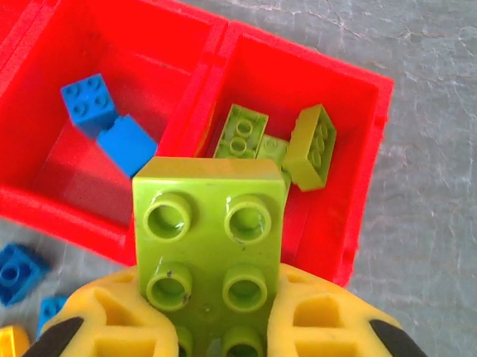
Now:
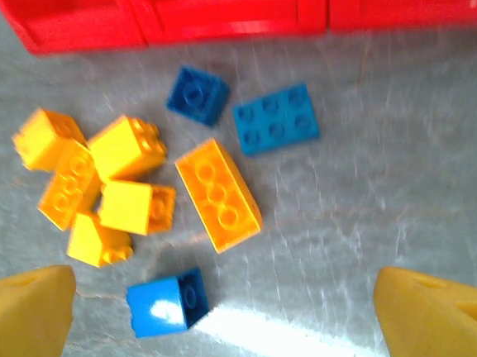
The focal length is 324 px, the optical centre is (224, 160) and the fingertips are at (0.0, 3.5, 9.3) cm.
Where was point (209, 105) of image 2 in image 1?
[24, 285]
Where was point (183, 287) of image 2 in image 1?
out of view
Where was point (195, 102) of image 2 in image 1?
[9, 283]
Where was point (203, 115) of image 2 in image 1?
[14, 295]
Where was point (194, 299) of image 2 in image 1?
out of view
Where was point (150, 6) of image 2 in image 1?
out of view
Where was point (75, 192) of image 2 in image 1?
out of view
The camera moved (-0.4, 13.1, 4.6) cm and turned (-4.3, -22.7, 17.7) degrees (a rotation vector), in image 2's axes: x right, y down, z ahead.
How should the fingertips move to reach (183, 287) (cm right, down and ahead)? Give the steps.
In image 1: out of view, so can't triangulate
Depth ≈ 20.5 cm
Right of the camera = (x − centre x) × depth / focal length = (183 − 224) × 20.5 / 324 = -2.6 cm
Down from the camera = (y − centre y) × depth / focal length = (287 − 160) × 20.5 / 324 = 8.0 cm
Offset = (right, down, depth) − fingertips = (-2.6, 8.0, 20.5) − (0.0, 3.5, 9.3) = (-2.6, 4.5, 11.2) cm
Between the fingers? no
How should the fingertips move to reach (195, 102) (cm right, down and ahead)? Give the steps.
In image 1: (9, 283)
Lens distortion: small
Without the rotation = (9, 283) rotated by (4.3, 22.7, -17.7) degrees = (198, 274)
Disparity in y = 274 − 102 = 172 px
Pixels from centre = 274 − 160 = 114 px
Depth = (focal length × move down − pixels from centre × move ahead) / disparity = (324 × 13.1 − 114 × 4.6) / 172 = (4244.4 − 524.4) / 172 = 3720 / 172 = 21.6 cm
Right of the camera = (x − centre x) × depth / focal length = (195 − 224) × 21.6 / 324 = -1.9 cm
Down from the camera = (y − centre y) × depth / focal length = (102 − 160) × 21.6 / 324 = -3.9 cm
Offset = (right, down, depth) − fingertips = (-1.9, -3.9, 21.6) − (0.0, 3.5, 9.3) = (-1.9, -7.4, 12.3) cm
Between the fingers? no
